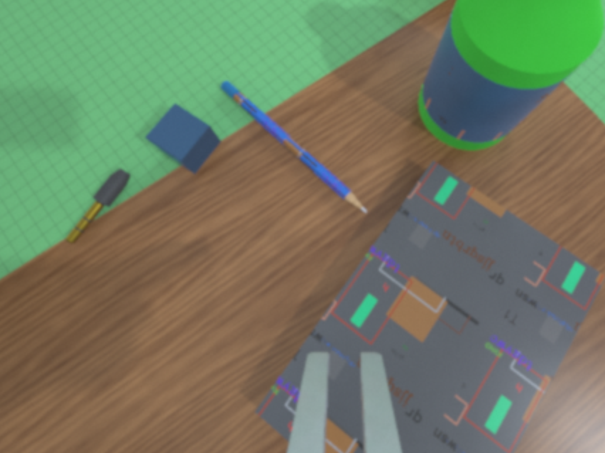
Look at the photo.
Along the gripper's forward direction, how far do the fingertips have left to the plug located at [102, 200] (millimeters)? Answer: 137mm
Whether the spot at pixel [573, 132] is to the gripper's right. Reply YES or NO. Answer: YES
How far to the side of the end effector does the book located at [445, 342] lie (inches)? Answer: right 2.2in
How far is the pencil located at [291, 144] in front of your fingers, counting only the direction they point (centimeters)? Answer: 16.7cm
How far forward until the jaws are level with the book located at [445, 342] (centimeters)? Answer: 8.4cm
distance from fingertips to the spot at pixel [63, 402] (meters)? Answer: 0.209m
